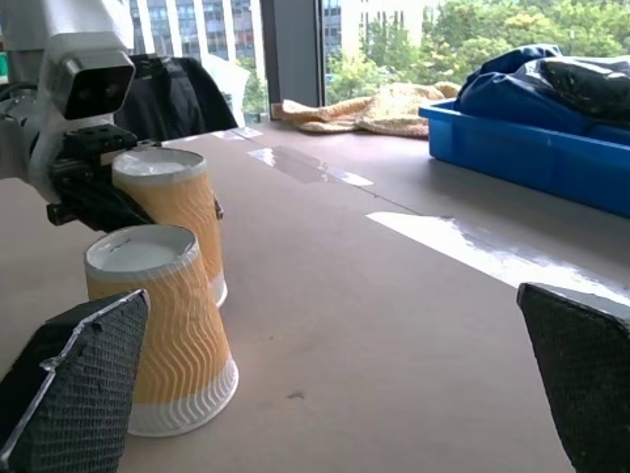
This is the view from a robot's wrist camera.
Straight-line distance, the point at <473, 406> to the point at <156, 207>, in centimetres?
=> 19.8
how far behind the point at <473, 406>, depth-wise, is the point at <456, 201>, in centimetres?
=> 23.9
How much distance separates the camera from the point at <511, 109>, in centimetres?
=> 50.9
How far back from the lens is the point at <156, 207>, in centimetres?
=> 29.0
